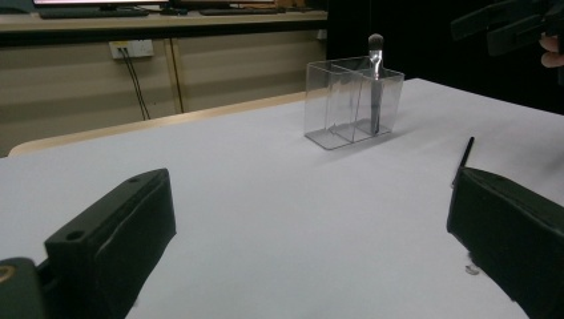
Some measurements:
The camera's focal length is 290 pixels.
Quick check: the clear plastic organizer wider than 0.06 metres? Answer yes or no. Yes
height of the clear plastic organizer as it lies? Approximately 0.098 metres
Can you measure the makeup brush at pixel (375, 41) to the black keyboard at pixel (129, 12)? Approximately 1.457 metres
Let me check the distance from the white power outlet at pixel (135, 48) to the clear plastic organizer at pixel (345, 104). Approximately 1.253 metres
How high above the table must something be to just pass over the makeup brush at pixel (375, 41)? Approximately 0.125 metres
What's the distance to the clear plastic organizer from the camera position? Approximately 0.352 metres
